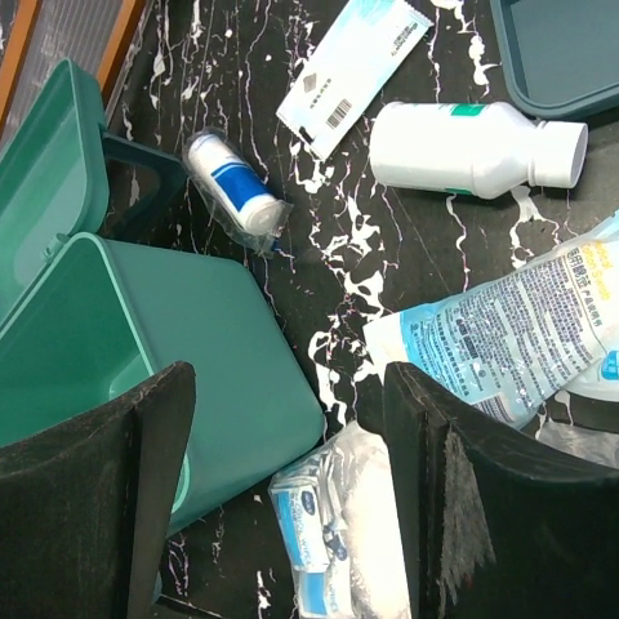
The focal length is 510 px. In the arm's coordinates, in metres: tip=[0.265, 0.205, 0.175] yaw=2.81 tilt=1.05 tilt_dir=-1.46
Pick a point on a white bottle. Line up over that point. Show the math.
White bottle: pixel (479, 151)
Going straight down, the gripper lands at: (455, 352)
Offset right in the picture ~ 0.020 m
Offset up in the picture ~ 0.095 m
Picture right, in the arm's axes = (cos(yaw), sin(yaw)) = (cos(2.81), sin(2.81)) = (-0.946, 0.326)
Picture up, in the arm's axes = (-sin(yaw), cos(yaw)) = (-0.326, -0.946)
Move = offset right * picture right + offset up * picture up = 0.020 * (-0.946, 0.326) + 0.095 * (-0.326, -0.946) = (-0.050, -0.083) m
Target = tip + move = (0.265, 0.205) + (-0.050, -0.083) = (0.215, 0.122) m
Distance to move = sqrt((-0.050)**2 + (-0.083)**2) = 0.097 m
Lined up before moving (within 0.02 m)? 0.097 >= 0.02, so no
